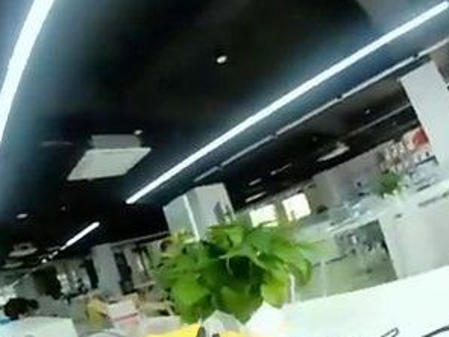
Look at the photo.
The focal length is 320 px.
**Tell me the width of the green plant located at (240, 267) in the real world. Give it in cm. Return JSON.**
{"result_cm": 21.0}

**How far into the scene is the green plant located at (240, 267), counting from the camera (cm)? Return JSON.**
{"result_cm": 63.4}

